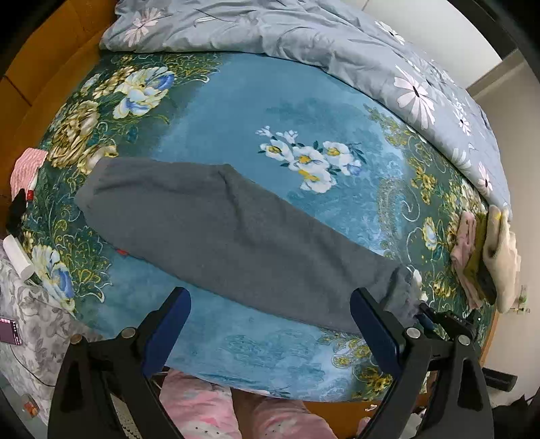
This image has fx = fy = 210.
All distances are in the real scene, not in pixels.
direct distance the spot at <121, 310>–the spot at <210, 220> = 261 millimeters
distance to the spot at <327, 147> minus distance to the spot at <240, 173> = 56 millimeters
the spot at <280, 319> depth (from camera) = 355 millimeters
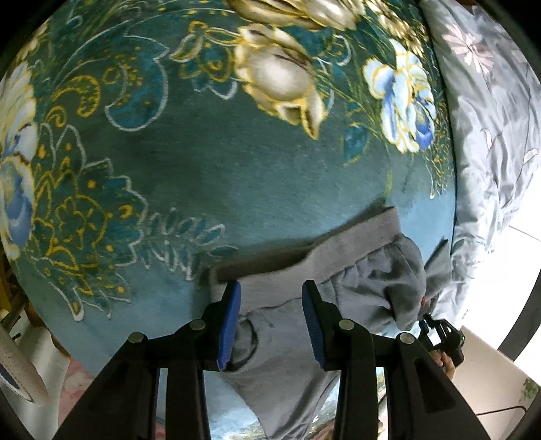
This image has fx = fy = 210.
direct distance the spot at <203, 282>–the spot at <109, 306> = 101 millimeters
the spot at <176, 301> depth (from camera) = 169 millimeters
